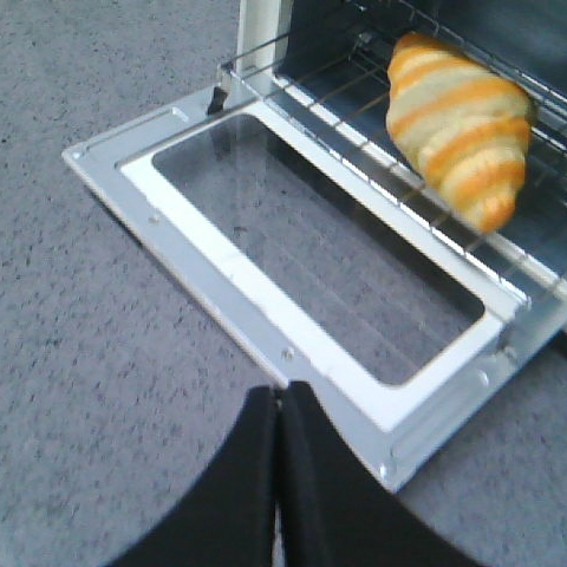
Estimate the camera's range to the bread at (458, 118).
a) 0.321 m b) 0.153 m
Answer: a
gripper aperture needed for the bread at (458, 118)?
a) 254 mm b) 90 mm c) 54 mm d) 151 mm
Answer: b
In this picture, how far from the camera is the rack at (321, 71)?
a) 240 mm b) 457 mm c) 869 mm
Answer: b
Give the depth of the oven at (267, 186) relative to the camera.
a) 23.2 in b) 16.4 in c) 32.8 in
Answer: b
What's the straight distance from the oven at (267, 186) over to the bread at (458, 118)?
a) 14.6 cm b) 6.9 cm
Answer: a
